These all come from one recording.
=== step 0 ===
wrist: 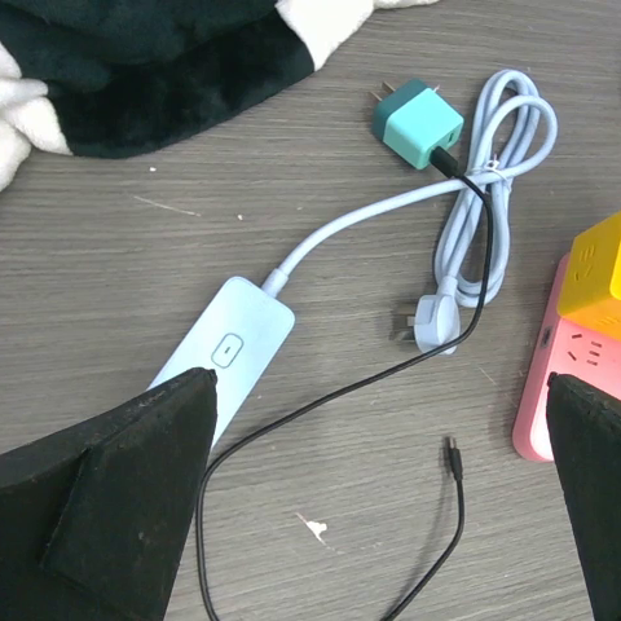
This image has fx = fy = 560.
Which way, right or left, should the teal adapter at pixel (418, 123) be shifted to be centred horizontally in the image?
Left
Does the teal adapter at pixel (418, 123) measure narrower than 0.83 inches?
No
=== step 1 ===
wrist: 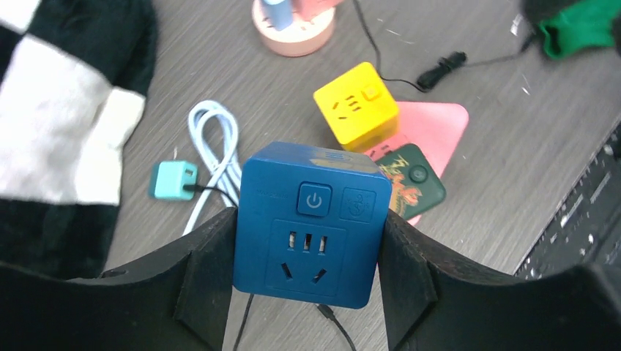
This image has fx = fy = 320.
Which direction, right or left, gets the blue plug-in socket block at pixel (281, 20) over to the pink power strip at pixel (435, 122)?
Right
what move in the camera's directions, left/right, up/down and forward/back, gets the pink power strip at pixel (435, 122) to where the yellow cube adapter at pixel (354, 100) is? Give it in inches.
Left by 3.4 inches / up by 0.5 inches / back by 1.5 inches
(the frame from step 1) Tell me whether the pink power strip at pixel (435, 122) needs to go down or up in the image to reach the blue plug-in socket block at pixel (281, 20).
Up
